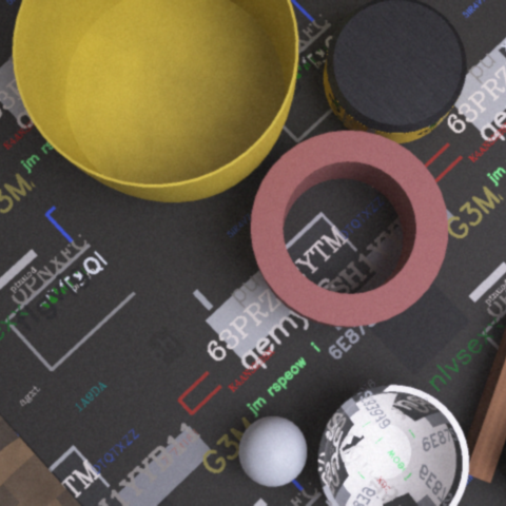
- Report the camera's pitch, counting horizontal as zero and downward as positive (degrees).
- 84 deg.
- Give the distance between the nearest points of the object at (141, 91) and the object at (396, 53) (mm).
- 21mm.
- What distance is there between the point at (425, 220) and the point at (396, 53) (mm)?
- 105mm.
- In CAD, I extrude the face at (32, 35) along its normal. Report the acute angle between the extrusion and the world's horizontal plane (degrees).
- 1 deg.
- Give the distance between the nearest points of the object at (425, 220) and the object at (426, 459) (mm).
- 35mm.
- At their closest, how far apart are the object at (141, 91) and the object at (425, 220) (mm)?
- 8mm.
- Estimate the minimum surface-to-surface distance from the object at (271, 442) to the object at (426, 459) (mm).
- 10mm.
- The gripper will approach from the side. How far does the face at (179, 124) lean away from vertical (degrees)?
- 90 deg.
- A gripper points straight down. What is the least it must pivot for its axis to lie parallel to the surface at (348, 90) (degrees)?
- 89 deg.
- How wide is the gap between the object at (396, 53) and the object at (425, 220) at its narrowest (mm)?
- 7mm.
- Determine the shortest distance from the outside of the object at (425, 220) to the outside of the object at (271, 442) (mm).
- 60mm.
